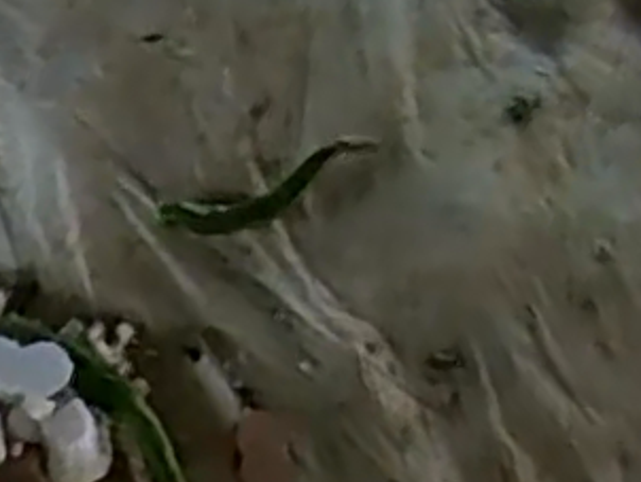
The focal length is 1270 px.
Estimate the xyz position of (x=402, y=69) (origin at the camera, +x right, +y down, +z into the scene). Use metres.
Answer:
(0.055, -0.116, 0.850)

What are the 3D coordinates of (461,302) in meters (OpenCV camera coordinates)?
(0.087, 0.038, 0.774)

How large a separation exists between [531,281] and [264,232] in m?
0.173

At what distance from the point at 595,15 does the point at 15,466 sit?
1.595 ft

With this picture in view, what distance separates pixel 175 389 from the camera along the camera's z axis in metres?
0.782

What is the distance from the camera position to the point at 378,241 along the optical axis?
0.801 metres

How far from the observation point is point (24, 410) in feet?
2.527

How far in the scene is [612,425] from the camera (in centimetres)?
74.1

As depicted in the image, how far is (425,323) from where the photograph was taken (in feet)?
2.546

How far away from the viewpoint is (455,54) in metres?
0.846

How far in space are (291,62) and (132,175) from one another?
13.2 cm

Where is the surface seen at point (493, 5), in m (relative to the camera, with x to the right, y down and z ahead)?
(0.122, -0.166, 0.885)

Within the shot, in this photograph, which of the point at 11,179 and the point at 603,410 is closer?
the point at 603,410

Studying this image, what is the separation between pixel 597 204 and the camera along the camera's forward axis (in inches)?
31.01

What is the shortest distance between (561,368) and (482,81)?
205 mm

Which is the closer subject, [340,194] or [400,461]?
[400,461]

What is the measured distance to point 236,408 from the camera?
2.532 feet

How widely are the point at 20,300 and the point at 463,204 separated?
0.955 ft

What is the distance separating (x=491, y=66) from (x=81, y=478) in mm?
373

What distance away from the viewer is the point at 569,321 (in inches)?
29.62

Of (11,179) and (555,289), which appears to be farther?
(11,179)
